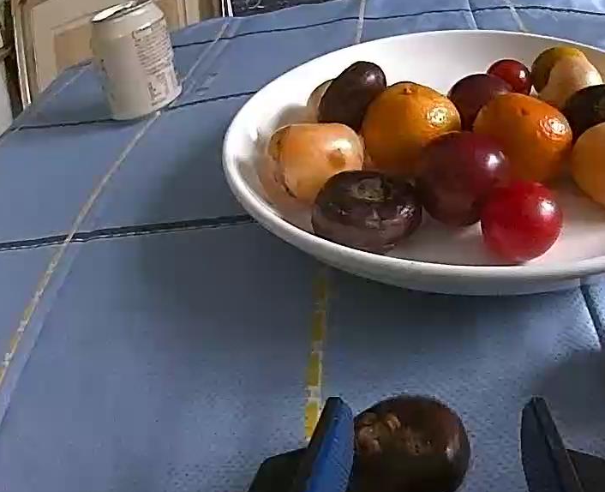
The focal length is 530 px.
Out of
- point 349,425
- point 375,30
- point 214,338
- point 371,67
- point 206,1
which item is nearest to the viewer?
point 349,425

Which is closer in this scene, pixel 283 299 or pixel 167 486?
pixel 167 486

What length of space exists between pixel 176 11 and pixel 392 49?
105.2cm

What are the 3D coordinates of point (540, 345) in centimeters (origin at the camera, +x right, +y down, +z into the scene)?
(8.5, 3.6, 17.4)

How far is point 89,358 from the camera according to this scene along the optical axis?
8.55 inches

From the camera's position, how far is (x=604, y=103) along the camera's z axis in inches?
8.20

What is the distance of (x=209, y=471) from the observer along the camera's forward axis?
165 mm

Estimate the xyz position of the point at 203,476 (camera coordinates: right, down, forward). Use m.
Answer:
(-0.037, 0.076, 0.165)

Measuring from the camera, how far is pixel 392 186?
0.702ft

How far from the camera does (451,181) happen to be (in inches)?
7.91

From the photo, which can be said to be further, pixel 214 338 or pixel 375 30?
pixel 375 30

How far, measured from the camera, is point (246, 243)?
25.4 centimetres

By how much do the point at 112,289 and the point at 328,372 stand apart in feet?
0.406

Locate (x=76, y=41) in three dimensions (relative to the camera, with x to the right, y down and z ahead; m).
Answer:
(-0.641, -0.544, 1.267)

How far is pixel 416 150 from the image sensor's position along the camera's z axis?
0.233 m

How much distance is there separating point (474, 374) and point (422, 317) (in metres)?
0.033

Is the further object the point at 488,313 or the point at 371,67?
the point at 371,67

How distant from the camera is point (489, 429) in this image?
15.4cm

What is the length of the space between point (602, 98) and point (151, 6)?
1.087 ft

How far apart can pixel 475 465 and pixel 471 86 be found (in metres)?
0.189

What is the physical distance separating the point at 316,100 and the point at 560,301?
0.579ft

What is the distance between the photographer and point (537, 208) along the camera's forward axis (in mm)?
179

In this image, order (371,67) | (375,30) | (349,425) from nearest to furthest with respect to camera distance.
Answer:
(349,425) < (371,67) < (375,30)
